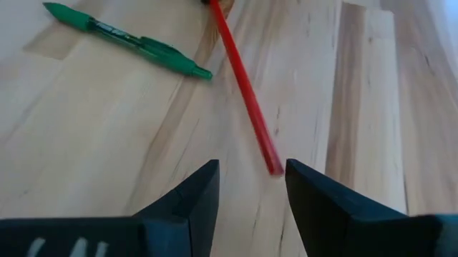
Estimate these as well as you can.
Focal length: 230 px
Input: Move the end effector until it points at the thin red stick near (265,140) — how far in each direction, sideways and vertical? (in cm)
Output: You'd go 0.7 centimetres right and 0.3 centimetres up.
Input: How much further along its pointing direction must the tool tip go to reach the level of the thin red stick near (265,140)? (in cm)
Output: 2.6 centimetres ahead.
